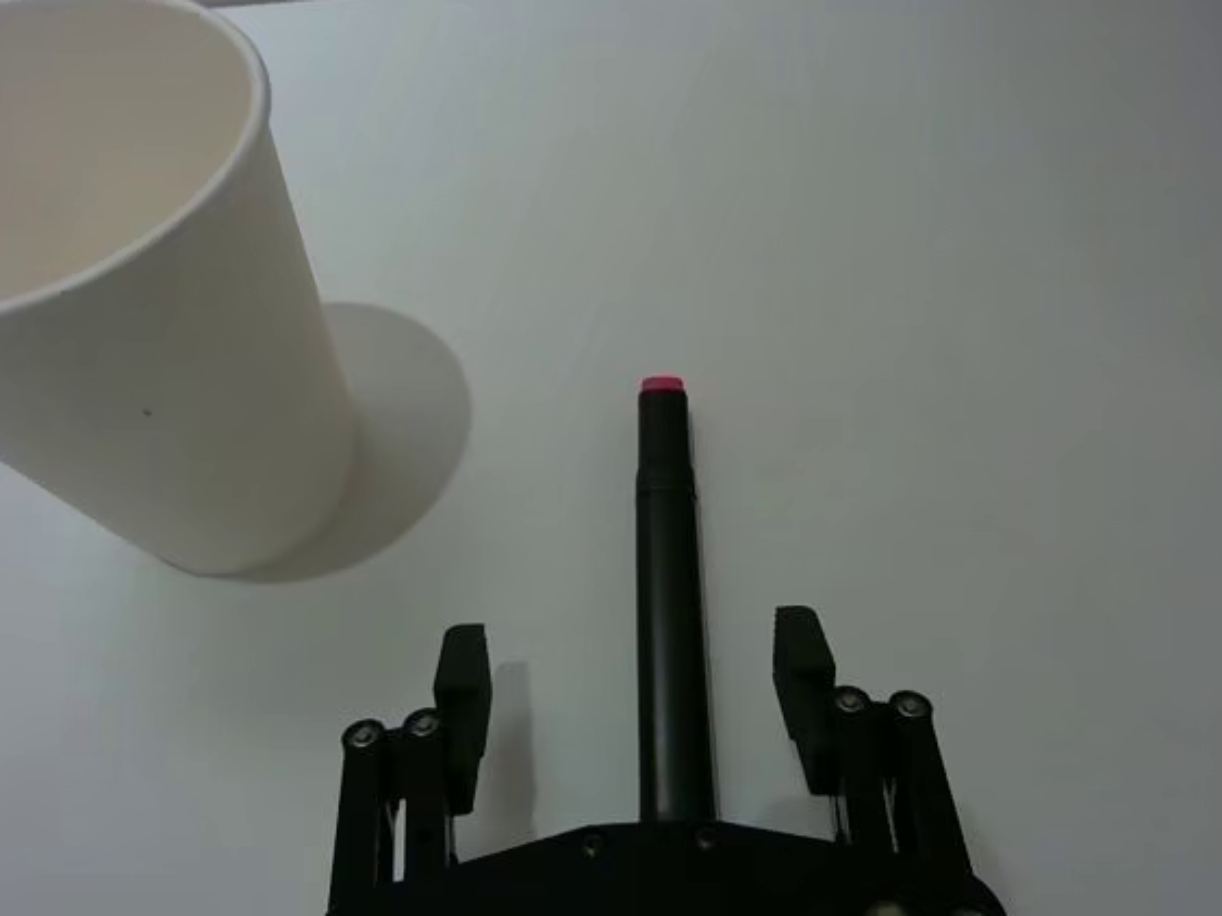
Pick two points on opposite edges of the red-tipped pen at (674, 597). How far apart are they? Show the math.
Real size: about 1.6 cm
Edge pixels: (638, 599), (703, 597)
Apparent size = sqrt((703 - 638)^2 + (599 - 597)^2) = 65 px
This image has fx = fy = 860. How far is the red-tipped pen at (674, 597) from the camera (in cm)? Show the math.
Depth = focal length * real size / apparent size = 860 * 1.6 / 65 = 21.2 cm
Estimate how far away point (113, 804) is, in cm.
20.6
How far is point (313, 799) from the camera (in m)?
0.203
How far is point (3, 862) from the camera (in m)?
0.200
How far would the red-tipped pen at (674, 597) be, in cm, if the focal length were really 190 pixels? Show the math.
Depth = focal length * real size / apparent size = 190 * 1.6 / 65 = 4.7 cm
